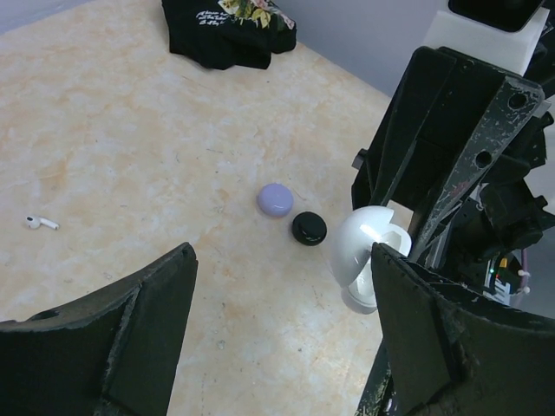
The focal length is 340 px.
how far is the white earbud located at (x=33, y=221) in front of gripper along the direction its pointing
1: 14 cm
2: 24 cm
1: 14 cm

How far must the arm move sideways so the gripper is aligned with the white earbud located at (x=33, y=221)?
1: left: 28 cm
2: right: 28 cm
1: left: 28 cm

